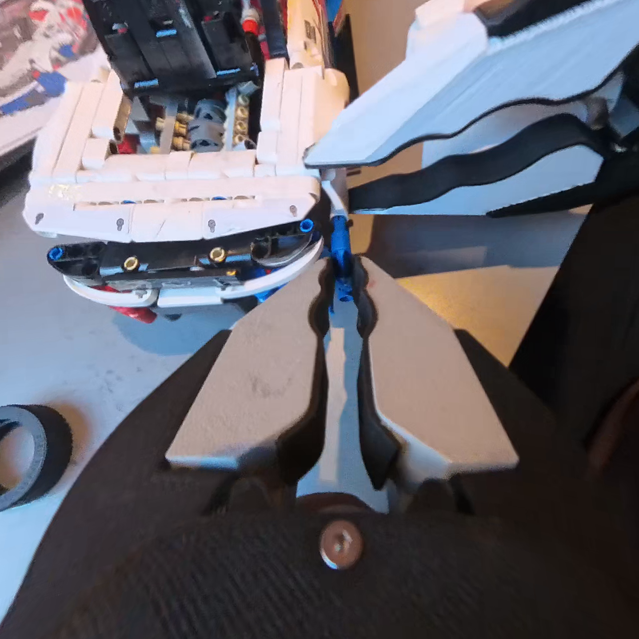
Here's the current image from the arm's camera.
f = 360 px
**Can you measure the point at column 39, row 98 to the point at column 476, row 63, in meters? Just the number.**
0.257

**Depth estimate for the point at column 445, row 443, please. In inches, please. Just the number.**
2.7

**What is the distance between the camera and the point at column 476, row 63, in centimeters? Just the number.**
8.8

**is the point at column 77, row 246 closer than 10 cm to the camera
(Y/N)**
N.

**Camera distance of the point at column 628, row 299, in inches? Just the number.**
9.9

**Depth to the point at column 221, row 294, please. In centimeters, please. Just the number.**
13.7

